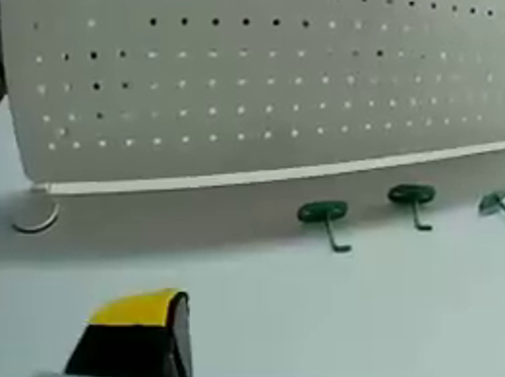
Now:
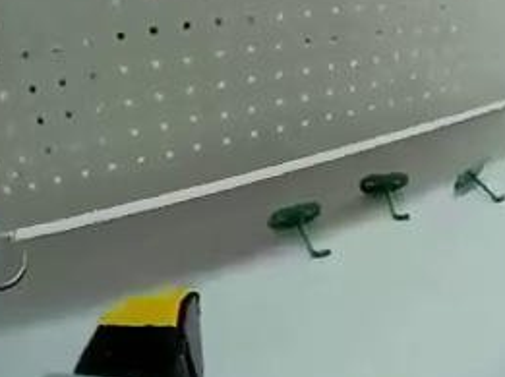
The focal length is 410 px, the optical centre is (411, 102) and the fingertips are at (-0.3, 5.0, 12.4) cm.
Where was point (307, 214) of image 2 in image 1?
[335, 212]
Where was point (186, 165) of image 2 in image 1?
[226, 151]
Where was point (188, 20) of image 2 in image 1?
[247, 17]
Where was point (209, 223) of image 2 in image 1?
[240, 208]
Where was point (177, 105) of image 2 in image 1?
[227, 93]
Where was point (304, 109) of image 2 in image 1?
[345, 115]
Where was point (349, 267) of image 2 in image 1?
[369, 267]
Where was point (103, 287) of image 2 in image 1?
[127, 248]
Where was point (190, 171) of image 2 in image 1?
[229, 157]
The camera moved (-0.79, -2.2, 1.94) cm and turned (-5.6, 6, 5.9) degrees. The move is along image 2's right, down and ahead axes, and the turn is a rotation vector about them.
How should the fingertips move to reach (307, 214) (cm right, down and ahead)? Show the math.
Same point in image 1: (335, 212)
Lens distortion: small
Without the rotation = (335, 212) rotated by (5.6, -6, -5.9) degrees = (302, 181)
Disparity in y = 181 - 214 = -33 px
Pixels from centre = 181 - 102 = 79 px
Depth = (focal length × move down - pixels from centre × move ahead) / disparity = (410 × (-2.2) - 79 × 1.94) / (-33) = (-902 - 153.26) / (-33) = -1055.26 / (-33) = 32.0 cm
Right of the camera ≈ -8.5 cm
Down from the camera ≈ 9.2 cm
Offset = (right, down, depth) - fingertips = (-8.5, 9.2, 32.0) - (-0.3, 5.0, 12.4) = (-8.2, 4.2, 19.6) cm
Between the fingers? no
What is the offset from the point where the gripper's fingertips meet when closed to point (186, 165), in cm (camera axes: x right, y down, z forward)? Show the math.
Same point in image 1: (226, 151)
Lens distortion: large, but it mostly cancels out here
Without the rotation = (226, 151) rotated by (5.6, -6, -5.9) degrees = (178, 134)
Disparity in y = 134 - 165 = -31 px
Pixels from centre = 134 - 102 = 32 px
Depth = (focal length × move down - pixels from centre × move ahead) / disparity = (410 × (-2.2) - 32 × 1.94) / (-31) = (-902 - 62.08) / (-31) = -964.08 / (-31) = 31.1 cm
Right of the camera ≈ -19.3 cm
Down from the camera ≈ 5.3 cm
Offset = (right, down, depth) - fingertips = (-19.3, 5.3, 31.1) - (-0.3, 5.0, 12.4) = (-19.0, 0.3, 18.7) cm
Between the fingers? no
